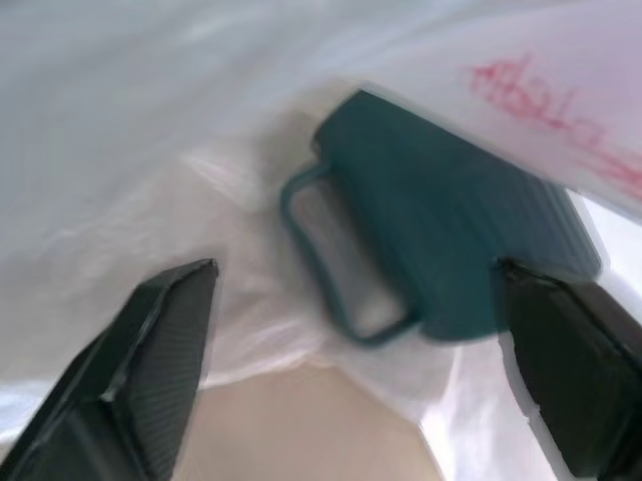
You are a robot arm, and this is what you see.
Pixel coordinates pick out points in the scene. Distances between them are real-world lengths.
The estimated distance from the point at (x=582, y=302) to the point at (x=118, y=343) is 8.1 centimetres.
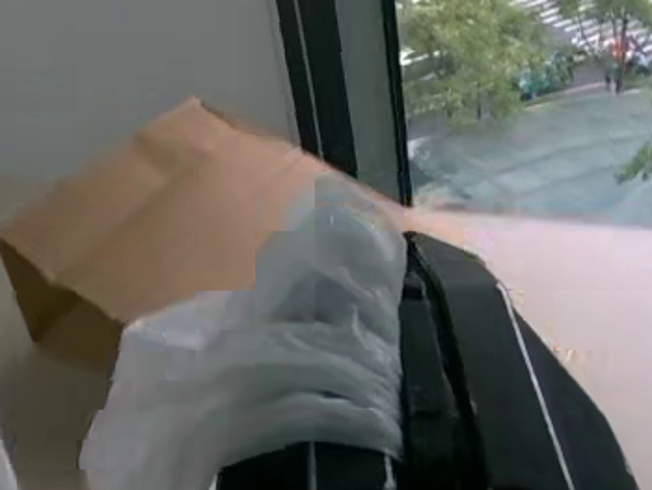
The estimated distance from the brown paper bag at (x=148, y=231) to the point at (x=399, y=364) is 35.5 centimetres.
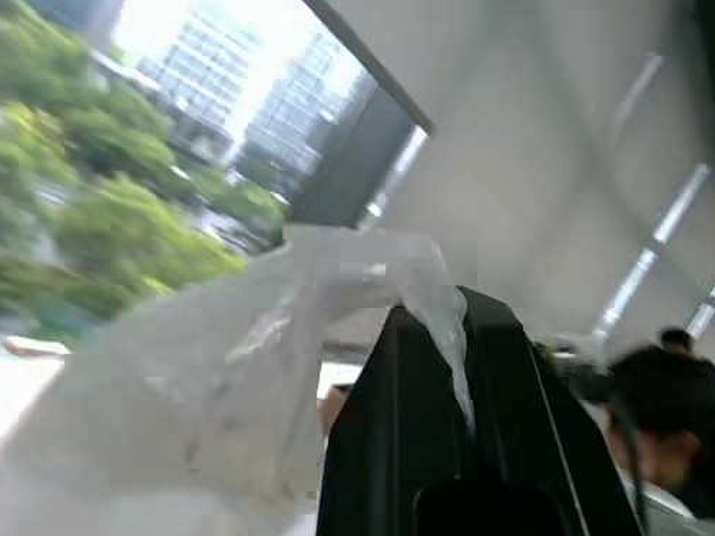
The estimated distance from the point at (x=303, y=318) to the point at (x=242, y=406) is 2.3 centimetres.
